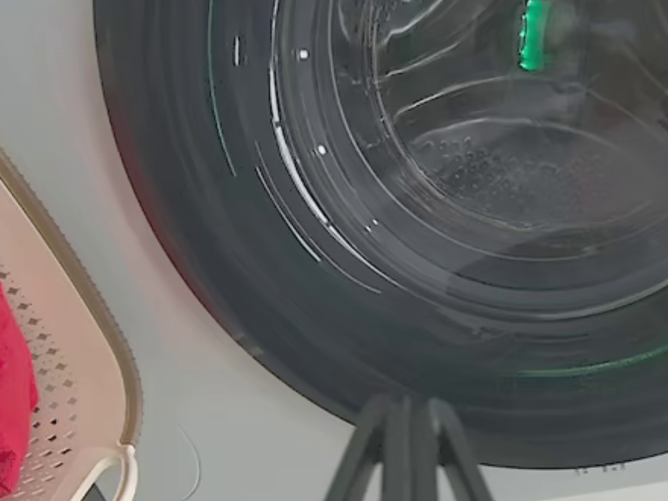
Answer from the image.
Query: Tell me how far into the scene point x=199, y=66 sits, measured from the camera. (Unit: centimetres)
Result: It's 42.1 cm away.
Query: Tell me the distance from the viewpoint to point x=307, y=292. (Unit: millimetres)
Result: Around 457 mm.
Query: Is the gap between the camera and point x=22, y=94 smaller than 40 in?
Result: Yes
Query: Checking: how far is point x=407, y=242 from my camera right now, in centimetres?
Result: That's 47.6 cm.
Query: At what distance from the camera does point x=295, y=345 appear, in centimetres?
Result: About 46.5 cm from the camera.
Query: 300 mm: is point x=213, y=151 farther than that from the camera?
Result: Yes
